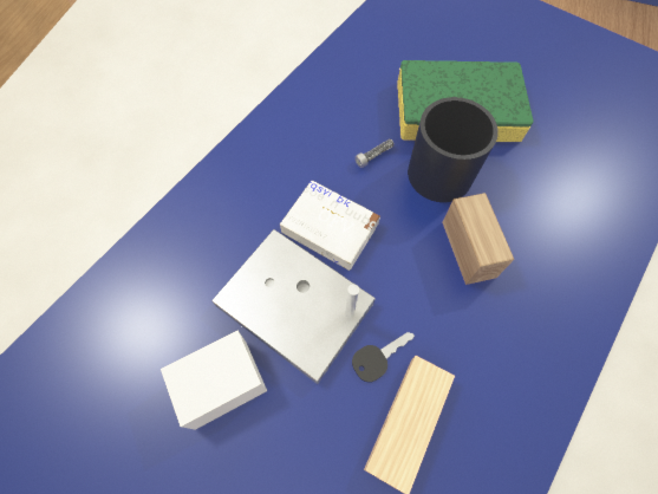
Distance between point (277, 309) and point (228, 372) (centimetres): 5.8
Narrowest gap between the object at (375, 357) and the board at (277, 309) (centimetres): 0.9
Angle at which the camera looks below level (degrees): 66
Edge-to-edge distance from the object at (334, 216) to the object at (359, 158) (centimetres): 3.9
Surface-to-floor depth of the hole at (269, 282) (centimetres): 0.4
